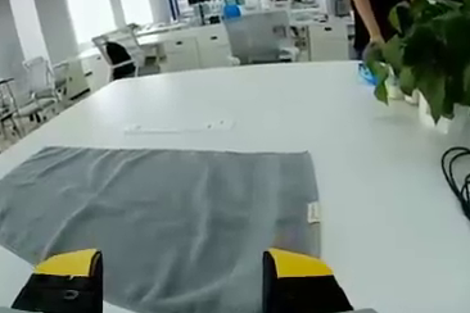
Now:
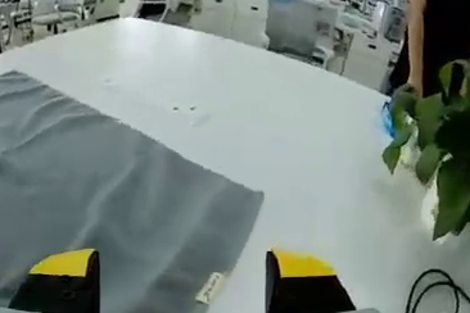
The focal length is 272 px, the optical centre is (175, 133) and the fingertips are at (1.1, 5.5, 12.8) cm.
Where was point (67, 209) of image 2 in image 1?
[175, 215]
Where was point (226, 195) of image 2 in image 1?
[285, 162]
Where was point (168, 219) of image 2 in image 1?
[257, 189]
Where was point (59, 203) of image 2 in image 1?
[166, 214]
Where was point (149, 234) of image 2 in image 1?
[250, 202]
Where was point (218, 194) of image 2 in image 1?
[280, 163]
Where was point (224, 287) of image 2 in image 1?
[323, 208]
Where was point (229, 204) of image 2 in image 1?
[290, 166]
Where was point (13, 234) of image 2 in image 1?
[141, 249]
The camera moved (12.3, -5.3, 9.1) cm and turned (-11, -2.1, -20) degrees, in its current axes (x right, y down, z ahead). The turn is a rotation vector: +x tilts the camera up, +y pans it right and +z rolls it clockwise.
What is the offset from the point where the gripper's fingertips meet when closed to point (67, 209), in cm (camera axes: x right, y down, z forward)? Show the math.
Match in image 1: (175, 215)
Lens distortion: too large to triangulate
Estimated depth ~ 30.9 cm
Right of the camera ~ -13.4 cm
Down from the camera ~ 9.5 cm
Offset = (right, down, depth) - fingertips = (-13.4, 9.5, 30.9) - (1.1, 5.5, 12.8) = (-14.5, 4.0, 18.1) cm
If I closed now, would that point be between the fingertips? no
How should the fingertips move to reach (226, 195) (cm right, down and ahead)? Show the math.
Match in image 1: (285, 162)
Lens distortion: too large to triangulate
Estimated depth ~ 35.4 cm
Right of the camera ~ 6.8 cm
Down from the camera ~ 8.4 cm
Offset = (right, down, depth) - fingertips = (6.8, 8.4, 35.4) - (1.1, 5.5, 12.8) = (5.7, 2.9, 22.6) cm
If I closed now, would that point be between the fingertips? no
